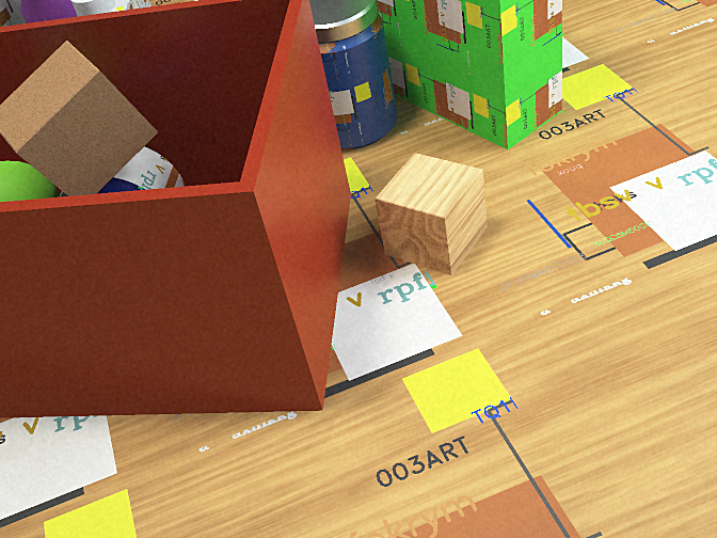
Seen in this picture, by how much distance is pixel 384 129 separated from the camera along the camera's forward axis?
2.255ft

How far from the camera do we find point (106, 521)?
481 mm

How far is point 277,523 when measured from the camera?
46.4 cm

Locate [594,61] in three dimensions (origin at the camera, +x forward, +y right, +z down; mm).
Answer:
(726, 196, -172)

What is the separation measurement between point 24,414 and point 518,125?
1.330 ft

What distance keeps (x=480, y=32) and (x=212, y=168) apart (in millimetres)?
215

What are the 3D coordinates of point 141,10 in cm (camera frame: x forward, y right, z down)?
(55.3, -14.1, -16.8)

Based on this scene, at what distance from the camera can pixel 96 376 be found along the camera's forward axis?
508mm

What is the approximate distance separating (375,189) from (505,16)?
0.508ft

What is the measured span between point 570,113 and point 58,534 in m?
0.475

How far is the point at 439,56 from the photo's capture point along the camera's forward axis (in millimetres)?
660

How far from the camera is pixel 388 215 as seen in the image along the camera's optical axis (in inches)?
22.37

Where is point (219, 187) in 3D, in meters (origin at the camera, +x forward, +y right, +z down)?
(0.402, -0.066, -0.038)

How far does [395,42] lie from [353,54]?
0.076 metres

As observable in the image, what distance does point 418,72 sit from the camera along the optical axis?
0.693 metres

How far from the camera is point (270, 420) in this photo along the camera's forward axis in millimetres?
514

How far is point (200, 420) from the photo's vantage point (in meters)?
0.522
